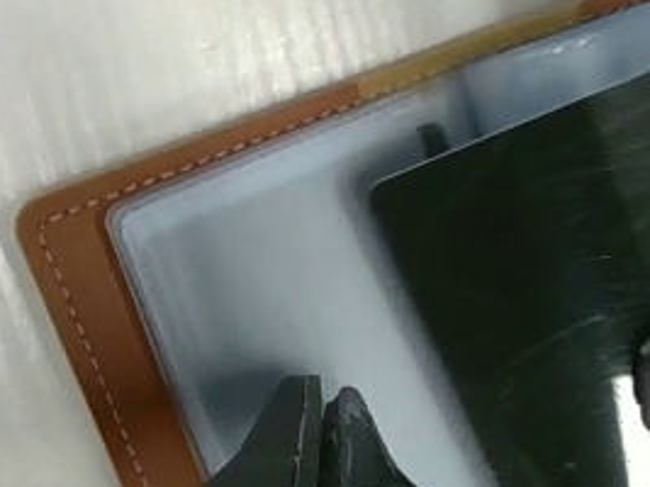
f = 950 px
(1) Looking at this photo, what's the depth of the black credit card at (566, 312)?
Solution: The estimated depth of the black credit card at (566, 312) from the camera is 144 millimeters.
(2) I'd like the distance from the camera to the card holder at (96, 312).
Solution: Seen from the camera, the card holder at (96, 312) lies at a depth of 146 millimeters.
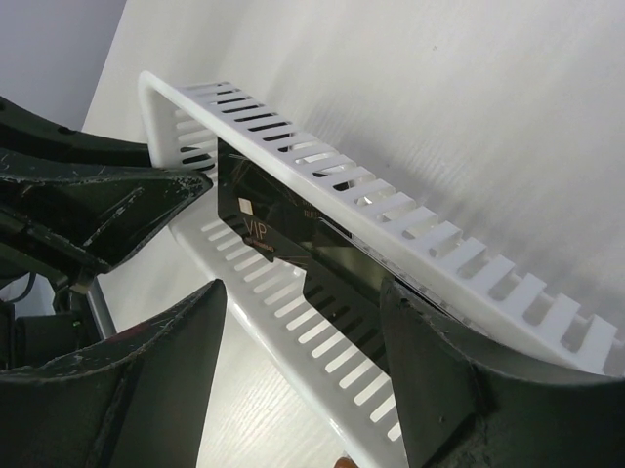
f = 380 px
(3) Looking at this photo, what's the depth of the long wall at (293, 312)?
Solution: The estimated depth of the long wall at (293, 312) from the camera is 205 millimeters.
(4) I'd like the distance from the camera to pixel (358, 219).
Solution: Seen from the camera, pixel (358, 219) lies at a depth of 116 millimeters.
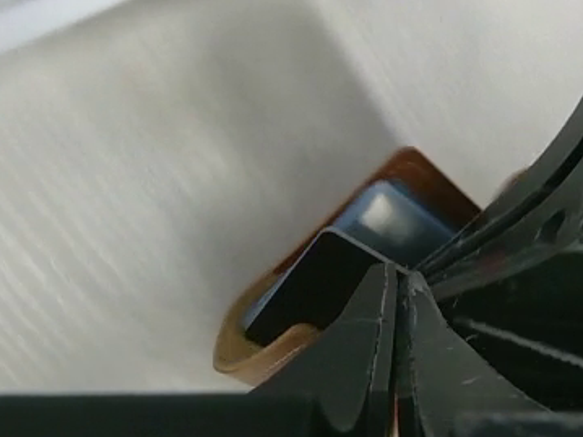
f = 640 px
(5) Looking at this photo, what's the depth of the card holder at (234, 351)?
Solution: The estimated depth of the card holder at (234, 351) from the camera is 193 millimeters.
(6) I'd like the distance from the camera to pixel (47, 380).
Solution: Seen from the camera, pixel (47, 380) lies at a depth of 187 millimeters.
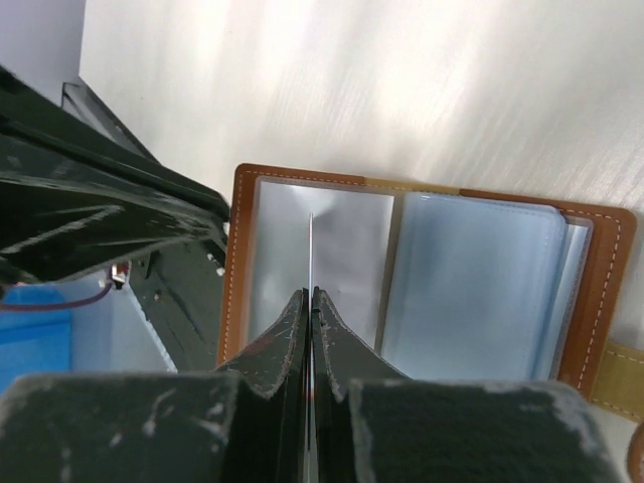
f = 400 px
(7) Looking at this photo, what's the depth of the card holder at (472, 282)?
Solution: The estimated depth of the card holder at (472, 282) from the camera is 141 millimeters.
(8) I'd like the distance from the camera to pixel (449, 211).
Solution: Seen from the camera, pixel (449, 211) lies at a depth of 146 millimeters.
